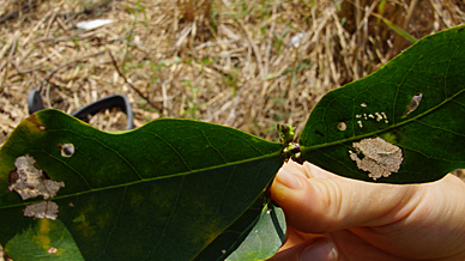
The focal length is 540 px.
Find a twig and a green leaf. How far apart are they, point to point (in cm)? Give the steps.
Twig: pixel (131, 84), depth ≈ 69.2 cm
Green leaf: pixel (239, 254), depth ≈ 22.8 cm
Gap across the image ≈ 21.1 cm
Depth gap = 69.2 − 22.8 = 46.4 cm
Straight-line distance = √(gap across the image² + depth gap²) = √(21.1² + 46.4²) = 51.0 cm
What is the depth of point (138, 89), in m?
0.69
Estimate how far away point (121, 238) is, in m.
0.22
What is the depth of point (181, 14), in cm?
74.4
